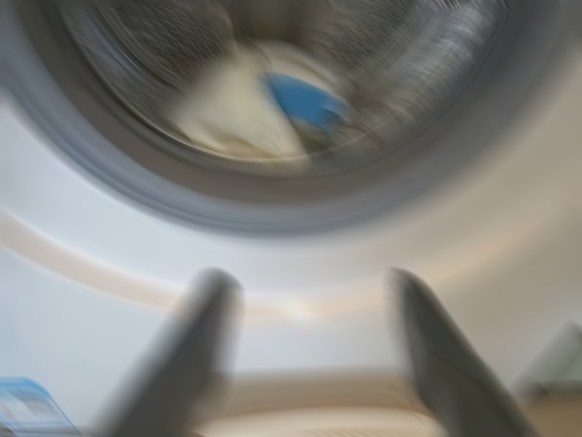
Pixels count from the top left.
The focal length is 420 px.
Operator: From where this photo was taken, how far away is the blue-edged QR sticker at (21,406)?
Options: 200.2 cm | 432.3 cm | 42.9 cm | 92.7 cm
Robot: 42.9 cm
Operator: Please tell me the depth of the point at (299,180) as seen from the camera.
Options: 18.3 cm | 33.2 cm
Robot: 33.2 cm
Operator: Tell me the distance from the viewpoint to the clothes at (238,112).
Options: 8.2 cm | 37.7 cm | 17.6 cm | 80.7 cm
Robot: 37.7 cm
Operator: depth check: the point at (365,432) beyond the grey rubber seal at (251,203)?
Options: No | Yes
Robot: Yes
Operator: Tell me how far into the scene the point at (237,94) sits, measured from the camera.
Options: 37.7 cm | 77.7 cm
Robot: 37.7 cm
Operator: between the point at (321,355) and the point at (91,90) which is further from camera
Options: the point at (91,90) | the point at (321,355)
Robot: the point at (321,355)
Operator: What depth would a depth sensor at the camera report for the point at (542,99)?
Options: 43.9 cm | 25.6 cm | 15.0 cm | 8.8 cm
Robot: 25.6 cm
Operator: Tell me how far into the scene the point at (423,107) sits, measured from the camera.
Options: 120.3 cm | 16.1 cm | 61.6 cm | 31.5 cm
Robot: 31.5 cm
